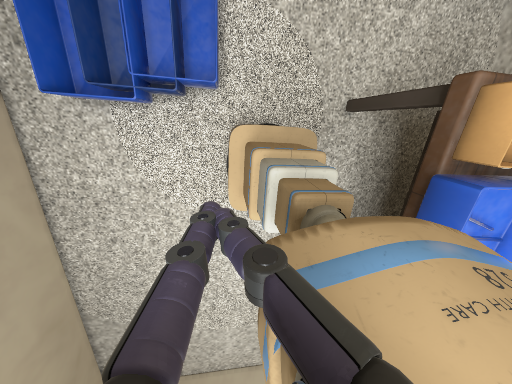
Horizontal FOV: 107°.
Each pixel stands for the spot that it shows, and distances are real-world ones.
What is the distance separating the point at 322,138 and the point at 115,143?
1.282 metres

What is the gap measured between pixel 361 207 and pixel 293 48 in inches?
48.02

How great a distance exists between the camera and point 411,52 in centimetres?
118.3

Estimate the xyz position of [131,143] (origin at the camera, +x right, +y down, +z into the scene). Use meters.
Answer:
(-0.734, -0.286, 1.127)

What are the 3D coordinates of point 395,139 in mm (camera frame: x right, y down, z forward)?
(1001, -377, 1373)

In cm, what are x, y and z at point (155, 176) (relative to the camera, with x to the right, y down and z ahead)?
(-63.8, -9.8, 121.4)

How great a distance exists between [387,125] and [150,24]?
152.8 centimetres

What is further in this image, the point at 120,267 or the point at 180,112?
the point at 120,267

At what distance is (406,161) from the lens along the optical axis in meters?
1.450

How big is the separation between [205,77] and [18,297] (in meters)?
1.570

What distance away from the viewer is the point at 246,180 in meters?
0.955

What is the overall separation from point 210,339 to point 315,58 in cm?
241.3

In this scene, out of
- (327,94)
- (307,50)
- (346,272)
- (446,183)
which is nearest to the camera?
(346,272)

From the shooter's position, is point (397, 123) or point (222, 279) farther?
point (222, 279)

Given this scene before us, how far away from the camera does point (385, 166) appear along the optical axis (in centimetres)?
143.8

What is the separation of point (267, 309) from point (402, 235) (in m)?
0.306

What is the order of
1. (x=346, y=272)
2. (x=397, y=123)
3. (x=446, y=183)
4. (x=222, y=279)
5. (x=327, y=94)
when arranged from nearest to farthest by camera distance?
(x=346, y=272)
(x=446, y=183)
(x=327, y=94)
(x=397, y=123)
(x=222, y=279)

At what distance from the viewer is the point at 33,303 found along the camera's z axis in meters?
1.117

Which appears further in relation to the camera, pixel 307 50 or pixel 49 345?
pixel 49 345

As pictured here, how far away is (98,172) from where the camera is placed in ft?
3.792

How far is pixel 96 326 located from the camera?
155.8 cm

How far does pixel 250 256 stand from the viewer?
0.082 m

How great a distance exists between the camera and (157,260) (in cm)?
142.8
